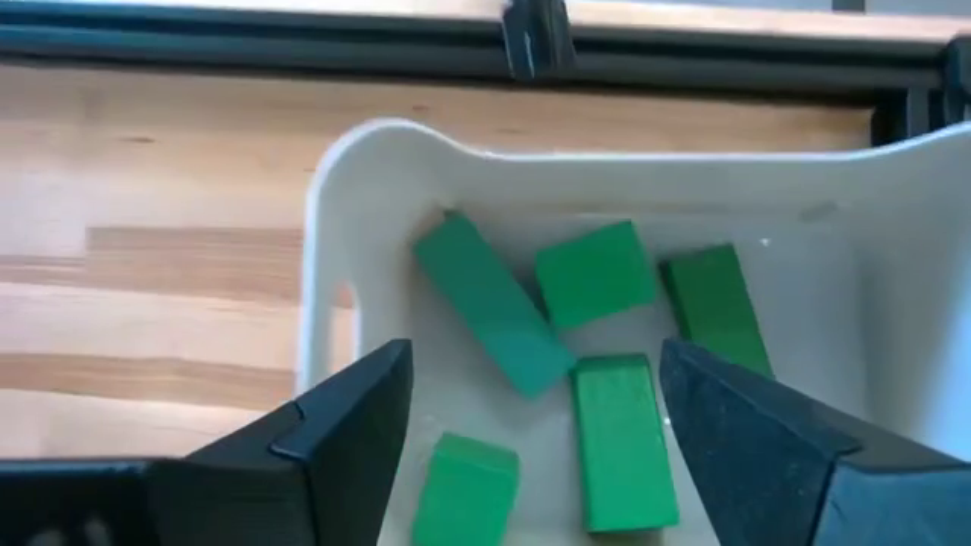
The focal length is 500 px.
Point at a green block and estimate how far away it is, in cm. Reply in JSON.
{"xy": [628, 484], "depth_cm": 17.2}
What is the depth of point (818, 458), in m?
0.061
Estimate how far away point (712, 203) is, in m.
0.179
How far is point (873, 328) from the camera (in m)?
0.188
